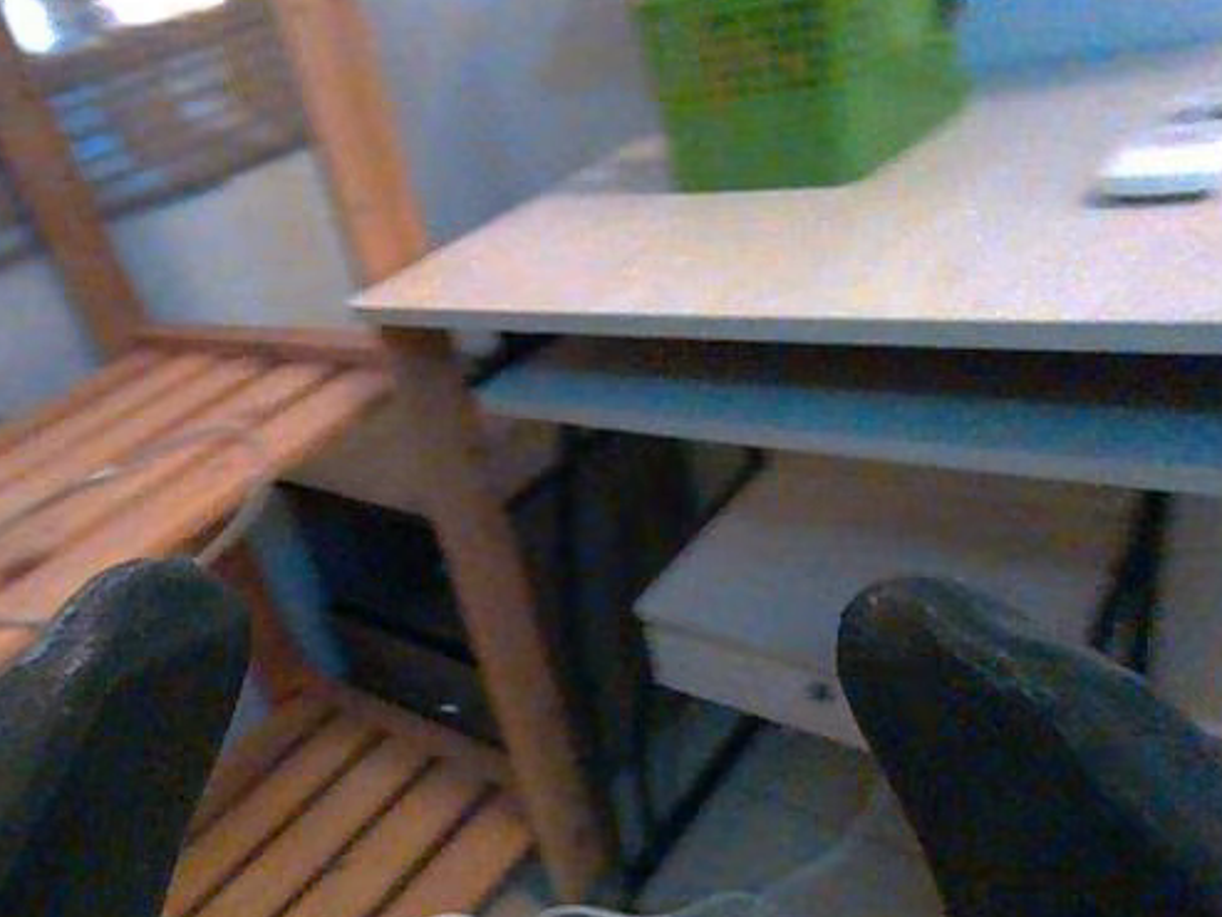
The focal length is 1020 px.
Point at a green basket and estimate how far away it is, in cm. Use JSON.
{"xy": [799, 73], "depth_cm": 57.6}
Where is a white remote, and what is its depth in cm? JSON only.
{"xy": [1186, 154], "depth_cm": 44.6}
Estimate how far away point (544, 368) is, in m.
0.655
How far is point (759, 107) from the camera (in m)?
0.605
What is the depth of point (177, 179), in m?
1.027
